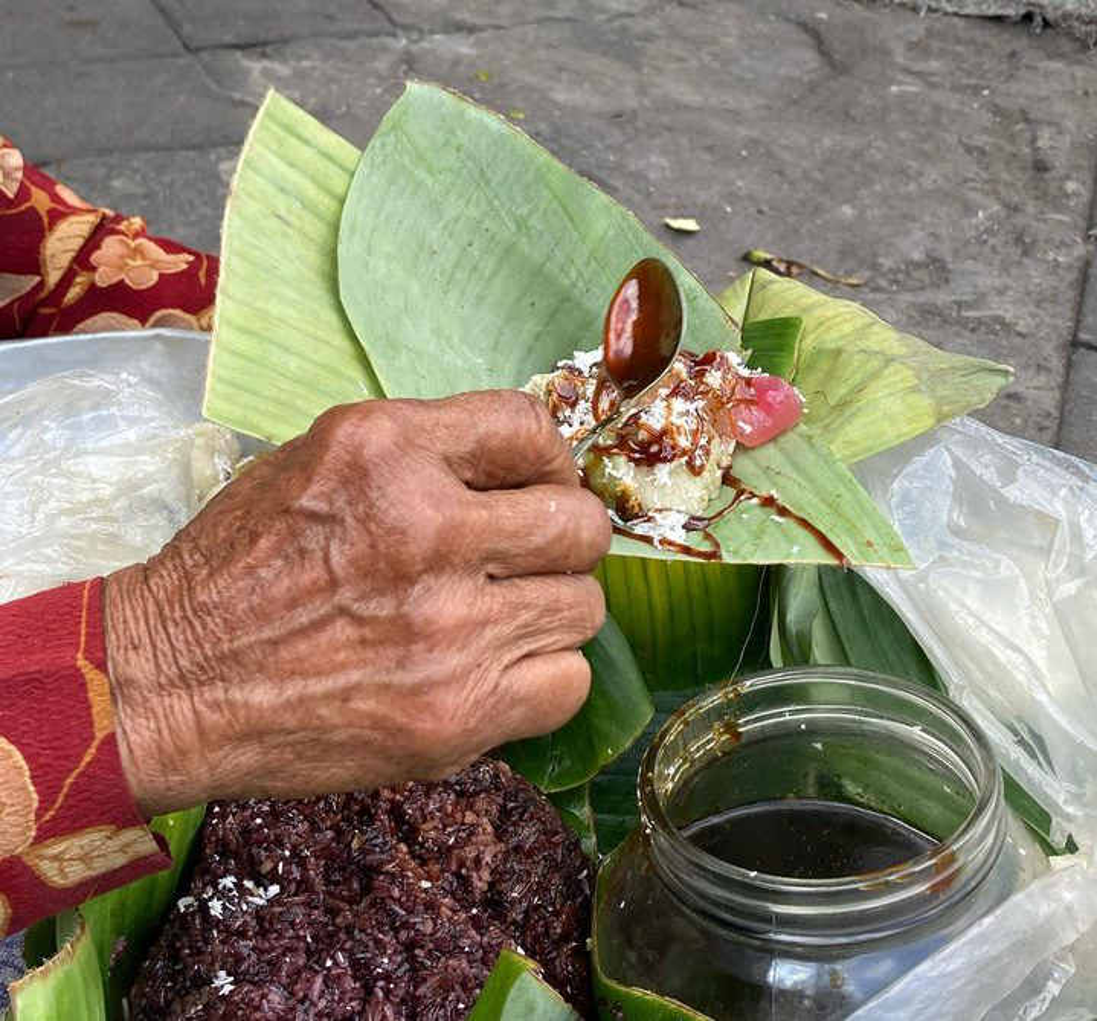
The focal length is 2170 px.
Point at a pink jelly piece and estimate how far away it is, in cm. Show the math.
Location: (765, 409)
Opposite edges: (736, 437), (794, 386)
Size in the image = √((794 - 736)² + (437 - 386)²) = 77 px
True size ≈ 1.9 cm
Distance from the camera = focal length · true size / size in the image = 2170 · 1.9 / 77 = 53.5 cm
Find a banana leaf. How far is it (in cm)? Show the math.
Location: (540, 298)
Opposite edges: (362, 161), (907, 563)
Size in the image = √((907 - 362)² + (563 - 161)²) = 677 px
True size ≈ 17.6 cm
Distance from the camera = focal length · true size / size in the image = 2170 · 17.6 / 677 = 56.4 cm
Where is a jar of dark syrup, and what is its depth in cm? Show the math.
Location: (807, 847)
Opposite edges: (597, 939), (997, 765)
Size in the image = √((997 - 597)² + (939 - 765)²) = 436 px
True size ≈ 9.4 cm
Distance from the camera = focal length · true size / size in the image = 2170 · 9.4 / 436 = 46.8 cm
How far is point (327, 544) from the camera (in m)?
0.436
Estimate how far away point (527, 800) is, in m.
0.503
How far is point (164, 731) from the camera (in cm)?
44.4
